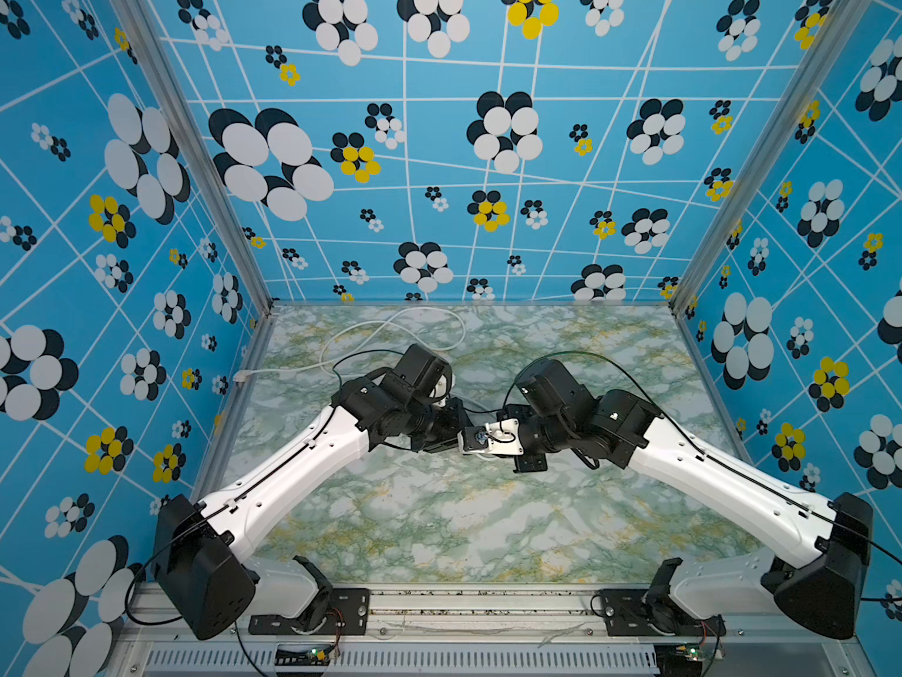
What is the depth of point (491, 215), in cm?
106.3
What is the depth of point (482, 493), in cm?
89.0
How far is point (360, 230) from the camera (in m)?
1.085
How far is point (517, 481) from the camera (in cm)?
90.4
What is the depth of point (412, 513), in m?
0.867
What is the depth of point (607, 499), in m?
0.879
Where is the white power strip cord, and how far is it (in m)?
(239, 376), 1.079 m
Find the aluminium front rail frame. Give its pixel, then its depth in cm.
(570, 634), 73.3 cm
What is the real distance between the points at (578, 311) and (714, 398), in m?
0.399
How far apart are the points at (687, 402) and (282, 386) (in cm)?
97.4
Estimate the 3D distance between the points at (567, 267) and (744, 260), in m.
0.403
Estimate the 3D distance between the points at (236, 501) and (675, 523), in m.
0.808
